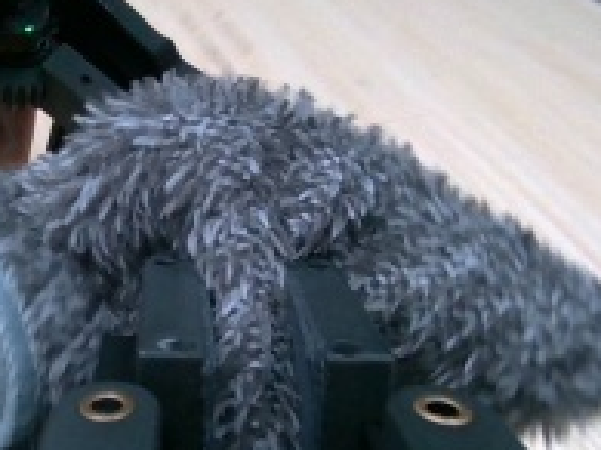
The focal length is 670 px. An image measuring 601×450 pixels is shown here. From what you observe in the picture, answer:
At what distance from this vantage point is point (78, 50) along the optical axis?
177mm

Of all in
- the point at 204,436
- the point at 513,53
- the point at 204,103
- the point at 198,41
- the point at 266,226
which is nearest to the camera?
the point at 204,436

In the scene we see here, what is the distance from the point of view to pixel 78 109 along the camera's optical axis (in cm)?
16.8

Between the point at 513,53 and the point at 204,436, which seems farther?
the point at 513,53

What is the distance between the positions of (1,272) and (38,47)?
9.3 centimetres

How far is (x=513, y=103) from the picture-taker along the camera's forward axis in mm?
459

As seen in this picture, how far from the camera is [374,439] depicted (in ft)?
0.24

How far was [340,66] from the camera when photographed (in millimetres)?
461

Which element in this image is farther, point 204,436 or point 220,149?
point 220,149

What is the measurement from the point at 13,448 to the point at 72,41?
0.12 metres

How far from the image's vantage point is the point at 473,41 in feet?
1.69

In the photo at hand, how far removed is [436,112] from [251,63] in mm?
120

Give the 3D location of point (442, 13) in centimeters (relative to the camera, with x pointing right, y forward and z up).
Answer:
(10.2, 53.9, 15.8)

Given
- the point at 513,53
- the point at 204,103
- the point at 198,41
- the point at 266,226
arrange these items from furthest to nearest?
the point at 513,53 > the point at 198,41 > the point at 204,103 > the point at 266,226

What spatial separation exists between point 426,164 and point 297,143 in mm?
292

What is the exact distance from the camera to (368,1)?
540mm

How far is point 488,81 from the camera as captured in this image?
474mm

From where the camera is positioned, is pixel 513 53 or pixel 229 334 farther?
pixel 513 53

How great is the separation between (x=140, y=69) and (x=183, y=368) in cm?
12.5

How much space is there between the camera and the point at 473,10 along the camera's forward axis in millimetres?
553

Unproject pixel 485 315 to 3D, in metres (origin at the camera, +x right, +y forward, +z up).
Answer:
(0.025, 0.099, -0.013)

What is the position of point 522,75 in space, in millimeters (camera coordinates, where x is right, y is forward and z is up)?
(144, 488, 99)

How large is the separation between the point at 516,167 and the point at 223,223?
13.35 inches
